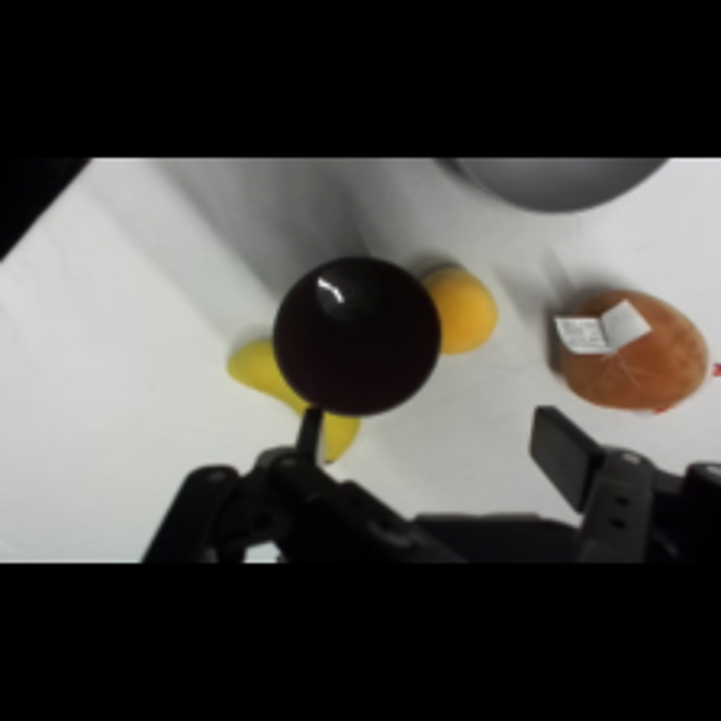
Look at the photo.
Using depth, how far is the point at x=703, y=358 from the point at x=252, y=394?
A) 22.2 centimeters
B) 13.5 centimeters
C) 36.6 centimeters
C) 36.6 centimeters

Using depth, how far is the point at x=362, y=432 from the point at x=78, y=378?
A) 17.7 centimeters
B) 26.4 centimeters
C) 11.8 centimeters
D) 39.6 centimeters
B) 26.4 centimeters

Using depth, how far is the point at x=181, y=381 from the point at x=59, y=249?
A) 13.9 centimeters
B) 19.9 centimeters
A) 13.9 centimeters

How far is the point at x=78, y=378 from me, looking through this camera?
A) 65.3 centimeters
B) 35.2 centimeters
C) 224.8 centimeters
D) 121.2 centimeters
B) 35.2 centimeters

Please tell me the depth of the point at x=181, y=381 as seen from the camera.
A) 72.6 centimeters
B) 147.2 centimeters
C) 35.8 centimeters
C) 35.8 centimeters

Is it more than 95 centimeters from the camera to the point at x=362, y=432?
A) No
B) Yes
A) No

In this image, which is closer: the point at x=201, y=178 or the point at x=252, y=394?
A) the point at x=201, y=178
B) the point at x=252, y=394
A) the point at x=201, y=178

